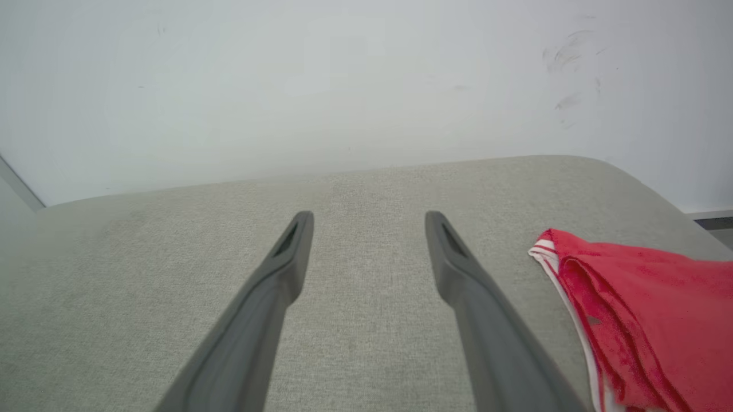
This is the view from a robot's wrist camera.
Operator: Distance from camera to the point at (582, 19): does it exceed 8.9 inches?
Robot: Yes.
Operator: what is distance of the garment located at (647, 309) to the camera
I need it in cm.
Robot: 15.8 centimeters.
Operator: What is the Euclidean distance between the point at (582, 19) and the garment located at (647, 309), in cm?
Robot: 52.6 centimeters.
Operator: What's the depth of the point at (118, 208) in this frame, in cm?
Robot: 46.3 centimeters.
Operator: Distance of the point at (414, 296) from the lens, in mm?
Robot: 230 millimeters.
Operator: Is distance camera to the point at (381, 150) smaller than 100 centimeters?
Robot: Yes.
